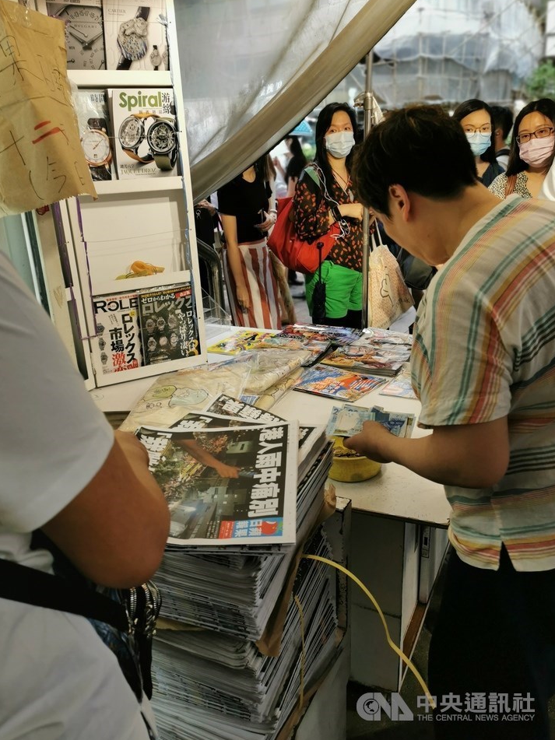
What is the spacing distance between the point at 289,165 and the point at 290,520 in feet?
18.8

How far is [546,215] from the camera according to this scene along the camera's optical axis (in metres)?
0.87

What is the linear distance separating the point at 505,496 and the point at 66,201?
1.34m

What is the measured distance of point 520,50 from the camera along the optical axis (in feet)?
52.1

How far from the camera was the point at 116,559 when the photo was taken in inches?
22.6

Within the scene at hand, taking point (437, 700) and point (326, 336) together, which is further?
point (326, 336)

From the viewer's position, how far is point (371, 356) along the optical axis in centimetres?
200

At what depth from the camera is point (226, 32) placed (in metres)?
1.85

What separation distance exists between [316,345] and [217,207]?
1.38m

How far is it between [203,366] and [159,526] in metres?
1.29

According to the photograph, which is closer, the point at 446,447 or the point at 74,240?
the point at 446,447

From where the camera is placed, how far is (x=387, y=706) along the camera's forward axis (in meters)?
1.65

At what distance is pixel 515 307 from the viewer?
2.67 ft

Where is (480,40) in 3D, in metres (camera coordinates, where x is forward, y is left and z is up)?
(14.72, -5.35, 8.66)

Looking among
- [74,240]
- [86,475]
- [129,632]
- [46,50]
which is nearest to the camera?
[86,475]

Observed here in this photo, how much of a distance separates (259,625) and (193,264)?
1226 millimetres

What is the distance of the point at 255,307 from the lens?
3.05m

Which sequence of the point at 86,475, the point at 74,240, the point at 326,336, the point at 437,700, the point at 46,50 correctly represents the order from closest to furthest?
the point at 86,475, the point at 437,700, the point at 46,50, the point at 74,240, the point at 326,336

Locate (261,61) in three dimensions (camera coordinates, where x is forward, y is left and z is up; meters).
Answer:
(1.86, 0.05, 1.02)

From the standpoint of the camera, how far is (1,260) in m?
0.49

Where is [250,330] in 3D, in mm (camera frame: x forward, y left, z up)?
(2341, 113, 164)

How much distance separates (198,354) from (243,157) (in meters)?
0.72

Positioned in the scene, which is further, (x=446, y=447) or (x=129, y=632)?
(x=446, y=447)
